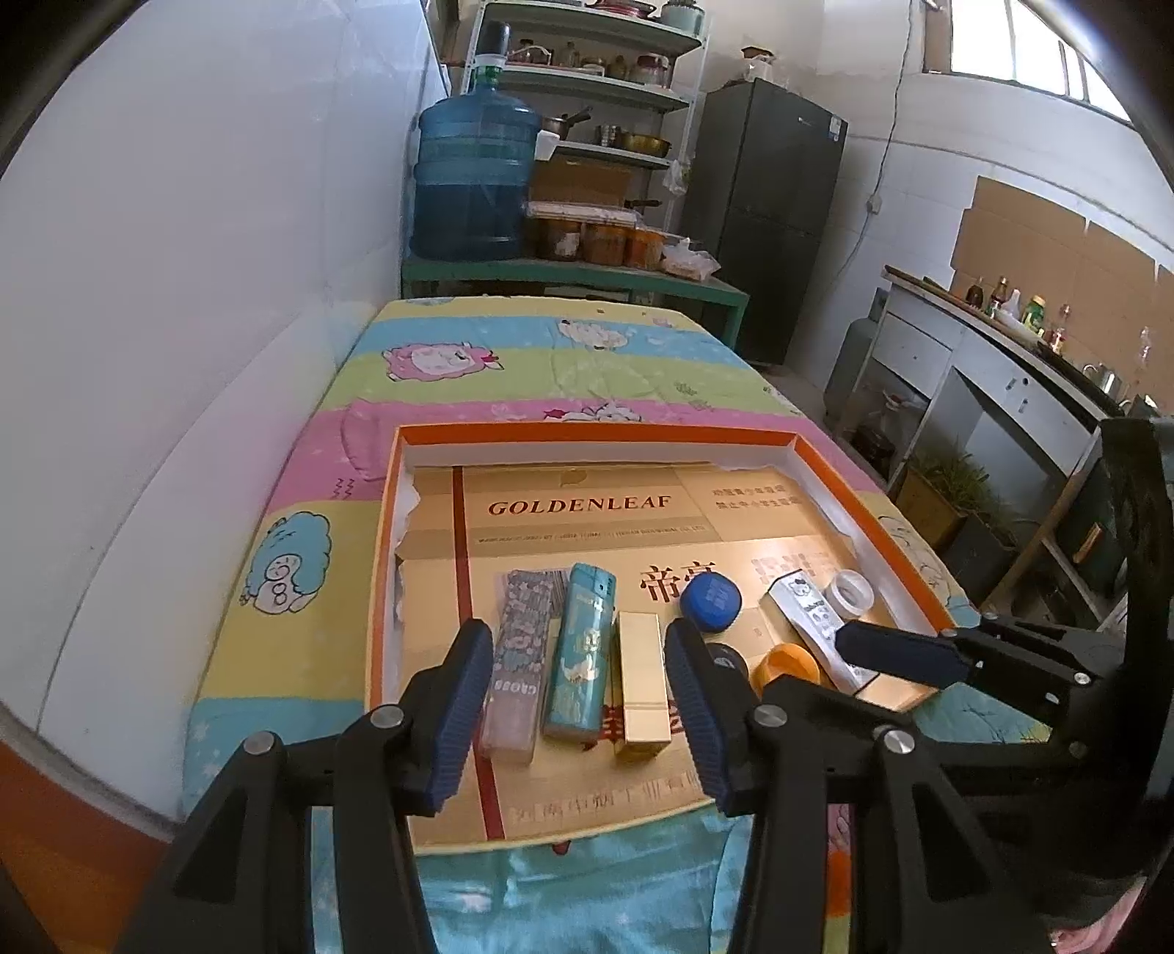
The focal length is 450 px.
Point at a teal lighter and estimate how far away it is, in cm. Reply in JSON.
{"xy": [583, 650], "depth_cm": 17.8}
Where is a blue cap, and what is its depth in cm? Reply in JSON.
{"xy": [709, 602], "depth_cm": 20.5}
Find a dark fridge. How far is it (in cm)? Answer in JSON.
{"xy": [766, 213], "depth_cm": 157.3}
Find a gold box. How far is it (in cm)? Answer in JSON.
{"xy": [640, 683], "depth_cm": 16.5}
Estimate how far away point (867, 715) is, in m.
0.098
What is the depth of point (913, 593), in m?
0.224
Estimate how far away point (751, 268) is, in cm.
176.4
